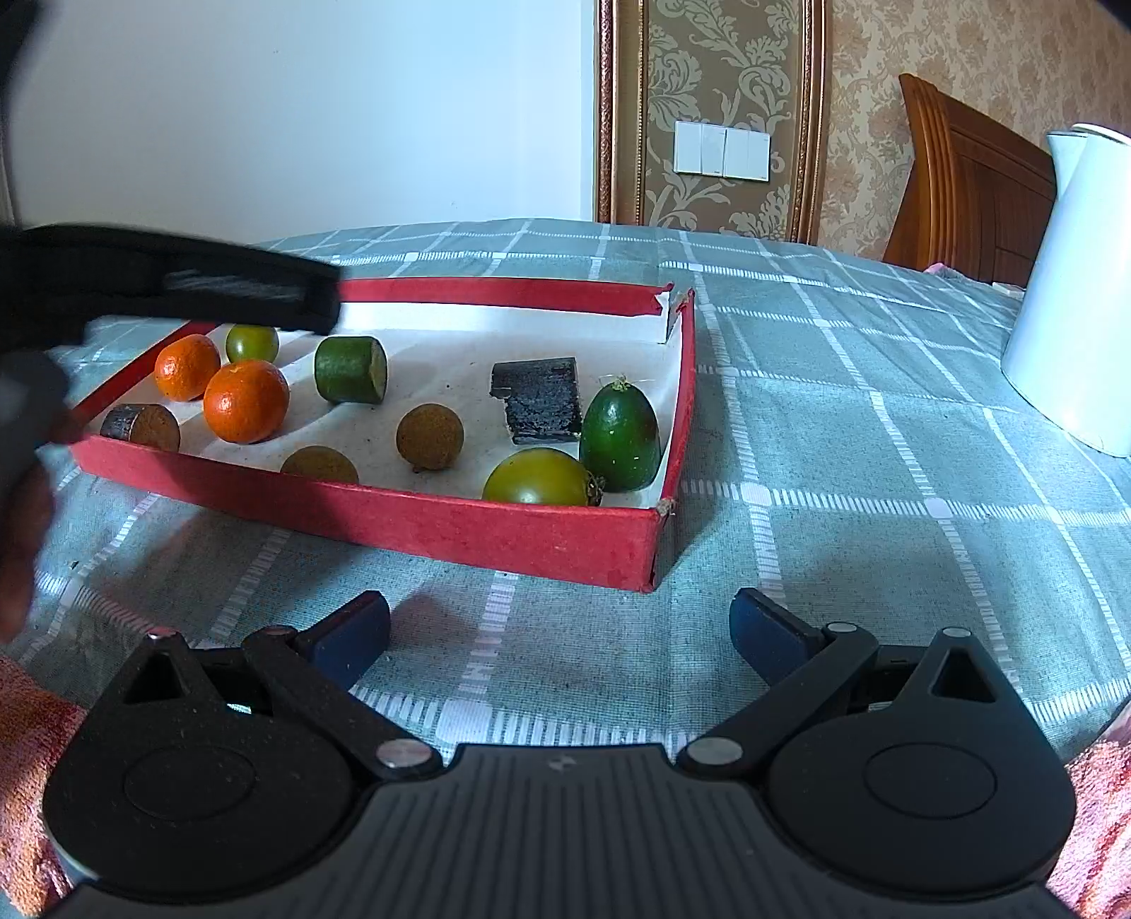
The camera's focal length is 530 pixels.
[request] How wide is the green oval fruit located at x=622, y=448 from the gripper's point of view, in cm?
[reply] About 3cm.
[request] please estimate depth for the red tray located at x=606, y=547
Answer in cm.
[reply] About 15cm.
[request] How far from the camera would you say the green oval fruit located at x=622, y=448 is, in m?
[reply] About 0.19m.
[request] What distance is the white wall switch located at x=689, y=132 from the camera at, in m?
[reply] About 0.71m.
